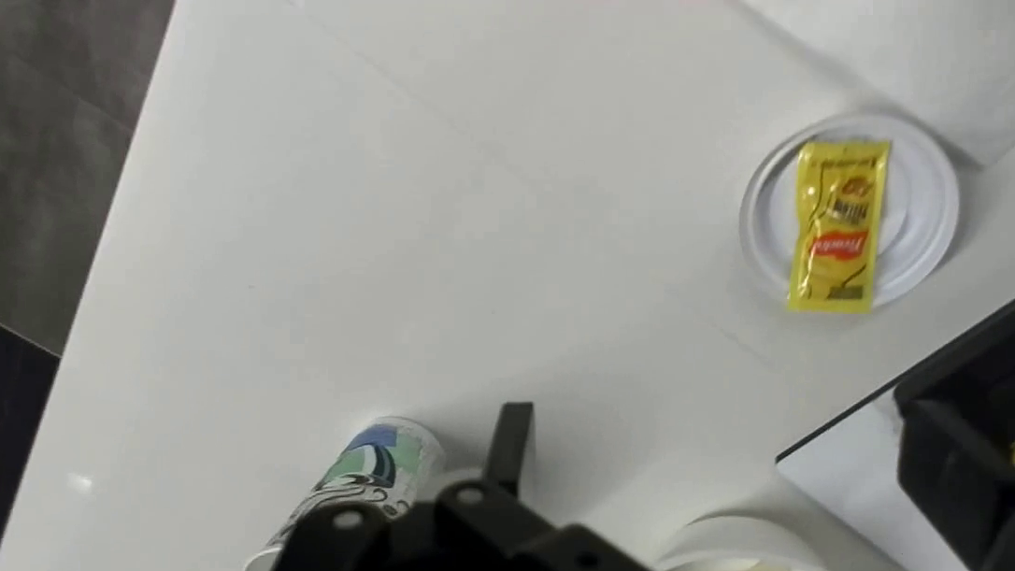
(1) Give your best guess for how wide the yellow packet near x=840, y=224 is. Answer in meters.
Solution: 0.035 m
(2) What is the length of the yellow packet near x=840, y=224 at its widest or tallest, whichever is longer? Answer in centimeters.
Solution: 7.9 cm
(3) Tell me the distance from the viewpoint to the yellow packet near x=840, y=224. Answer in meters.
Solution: 0.313 m
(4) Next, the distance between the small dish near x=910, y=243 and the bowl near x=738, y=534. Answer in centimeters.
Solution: 19.2 cm
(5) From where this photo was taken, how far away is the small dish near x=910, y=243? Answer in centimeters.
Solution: 31.7 cm
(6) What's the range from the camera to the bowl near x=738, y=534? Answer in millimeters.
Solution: 405 mm
